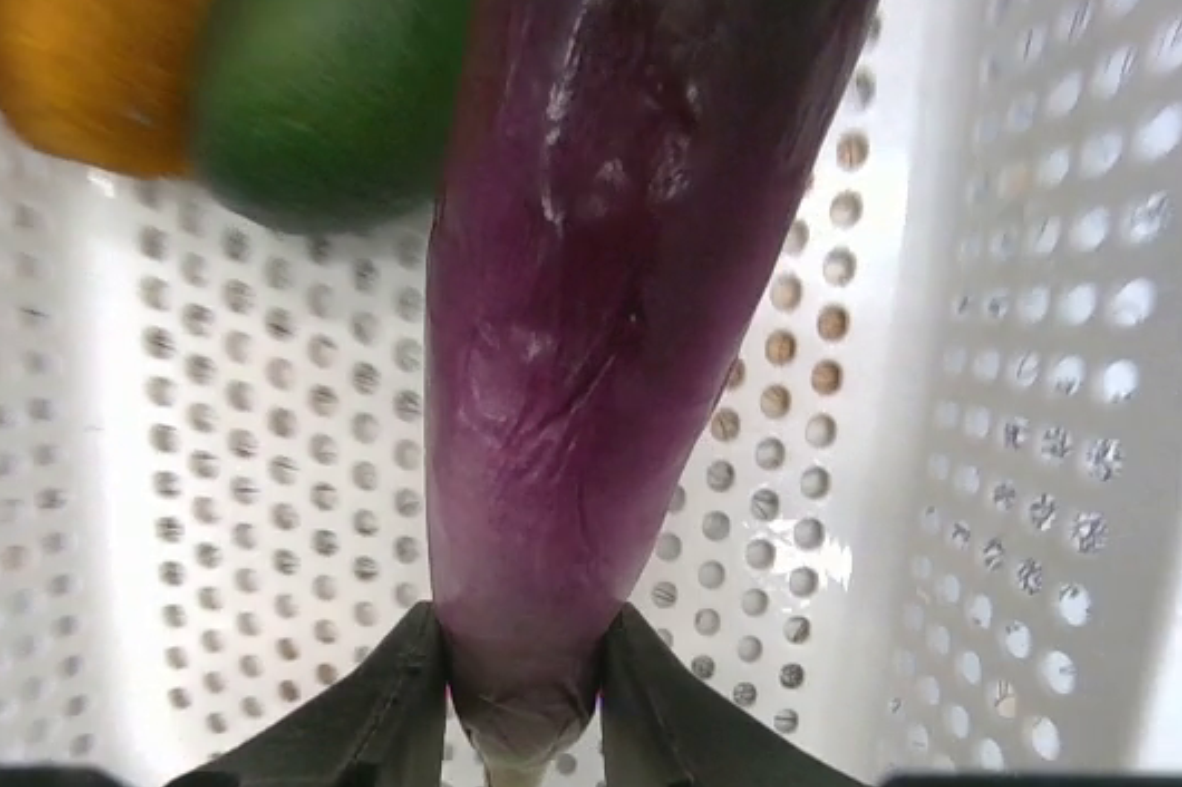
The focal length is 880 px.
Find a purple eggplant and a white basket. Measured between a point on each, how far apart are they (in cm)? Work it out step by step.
Purple eggplant: pixel (650, 105), depth ≈ 7.9 cm
White basket: pixel (123, 462), depth ≈ 23.0 cm
Difference in the image plane ≈ 12.1 cm
Depth difference = 23.0 - 7.9 = 15.1 cm
Straight-line distance = √(difference in the image plane² + depth difference²) = √(12.1² + 15.1²) = 19.3 cm
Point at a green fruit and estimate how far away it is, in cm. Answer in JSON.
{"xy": [326, 79], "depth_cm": 15.0}
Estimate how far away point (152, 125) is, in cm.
17.3
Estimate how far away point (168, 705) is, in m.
0.246
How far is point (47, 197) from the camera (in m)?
0.204
